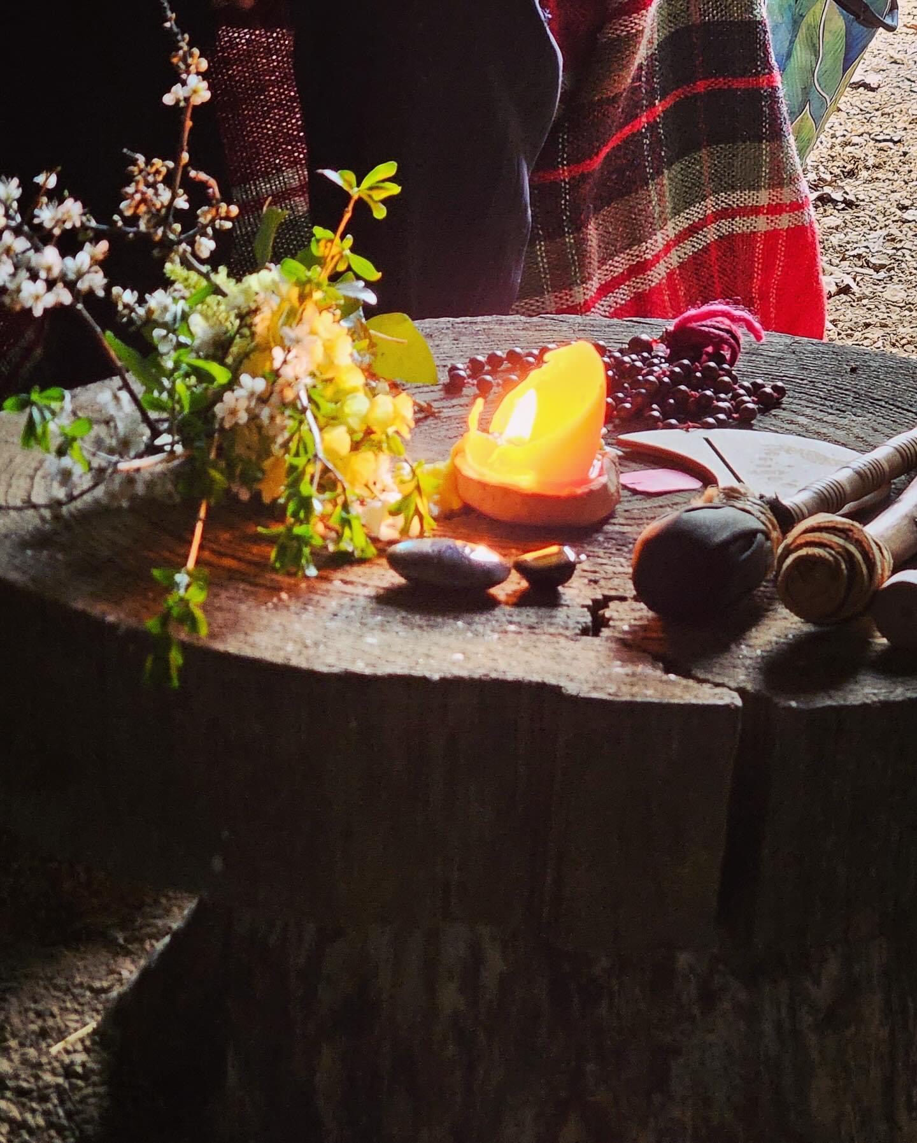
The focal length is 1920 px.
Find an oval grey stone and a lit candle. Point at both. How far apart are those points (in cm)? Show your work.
Oval grey stone: at (447, 564), depth: about 90.8 cm
Lit candle: at (544, 447), depth: about 97.7 cm
Gap across the image: about 7.7 cm
Depth gap = 97.7 - 90.8 = 6.9 cm
Straight-line distance = sqrt(gap across the image^2 + depth gap^2) = sqrt(7.7^2 + 6.9^2) = 10.3 cm
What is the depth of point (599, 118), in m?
1.571
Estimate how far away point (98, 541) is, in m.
0.949
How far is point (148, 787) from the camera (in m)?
0.926
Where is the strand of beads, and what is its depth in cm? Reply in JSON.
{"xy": [640, 385], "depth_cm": 112.1}
